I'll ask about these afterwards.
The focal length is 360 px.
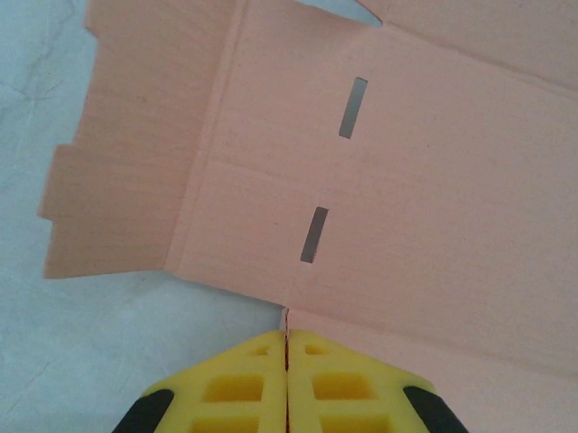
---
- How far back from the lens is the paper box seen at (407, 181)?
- 133 millimeters
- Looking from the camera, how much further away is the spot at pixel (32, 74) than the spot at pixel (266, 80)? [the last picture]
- 21 millimeters
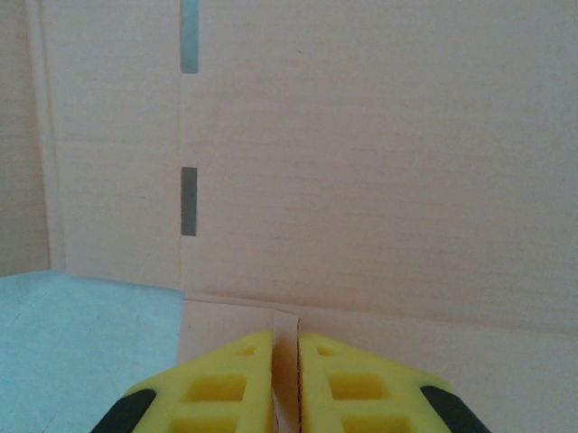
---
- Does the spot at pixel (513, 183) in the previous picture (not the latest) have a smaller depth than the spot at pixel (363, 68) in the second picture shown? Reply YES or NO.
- NO
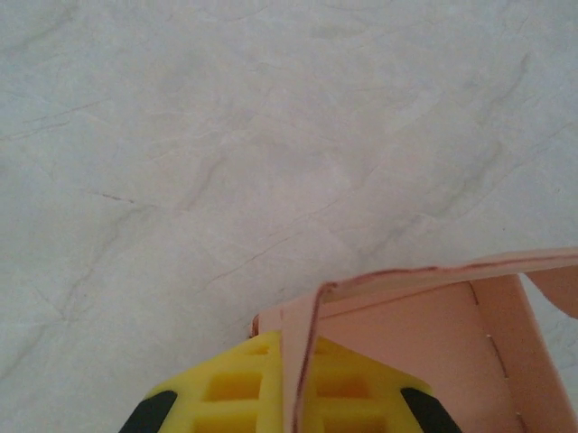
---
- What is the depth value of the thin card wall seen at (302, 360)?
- 72 millimeters
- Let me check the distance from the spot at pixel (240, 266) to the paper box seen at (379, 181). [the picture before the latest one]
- 47 millimeters
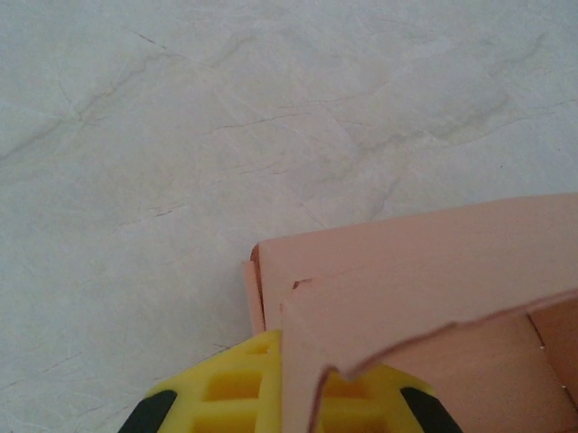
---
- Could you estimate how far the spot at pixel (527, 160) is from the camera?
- 278 millimeters
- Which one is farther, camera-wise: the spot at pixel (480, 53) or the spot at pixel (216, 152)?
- the spot at pixel (480, 53)
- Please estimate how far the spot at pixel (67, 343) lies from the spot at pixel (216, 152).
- 126 millimeters
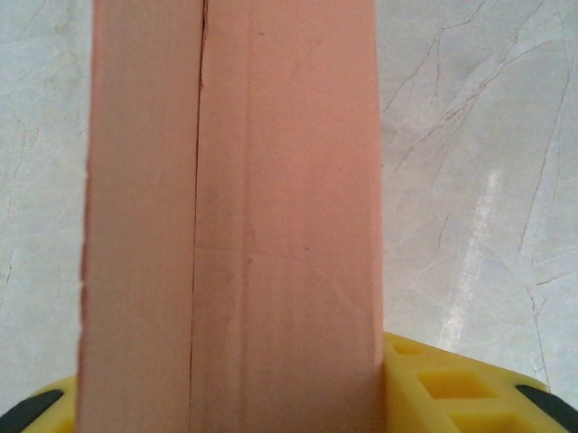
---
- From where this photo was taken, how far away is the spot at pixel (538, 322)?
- 166 millimeters
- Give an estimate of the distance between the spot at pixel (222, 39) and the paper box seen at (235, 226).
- 39 millimeters
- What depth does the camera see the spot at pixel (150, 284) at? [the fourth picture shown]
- 184 millimeters
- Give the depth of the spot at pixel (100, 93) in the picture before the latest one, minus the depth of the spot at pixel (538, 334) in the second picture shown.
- 110 millimeters
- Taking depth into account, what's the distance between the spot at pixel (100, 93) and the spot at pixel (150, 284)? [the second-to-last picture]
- 116 millimeters
